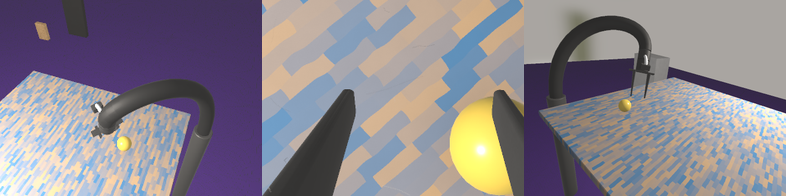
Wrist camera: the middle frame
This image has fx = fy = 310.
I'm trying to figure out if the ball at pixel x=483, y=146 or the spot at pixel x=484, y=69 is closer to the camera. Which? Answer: ball at pixel x=483, y=146
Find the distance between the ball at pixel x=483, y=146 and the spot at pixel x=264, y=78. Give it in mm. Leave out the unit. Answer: 163
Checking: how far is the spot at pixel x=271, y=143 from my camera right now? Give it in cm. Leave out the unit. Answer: 24.9
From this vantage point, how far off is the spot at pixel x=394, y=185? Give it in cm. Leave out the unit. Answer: 25.6
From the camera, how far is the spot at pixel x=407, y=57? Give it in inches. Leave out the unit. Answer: 9.6
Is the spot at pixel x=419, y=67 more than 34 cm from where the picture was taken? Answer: nope
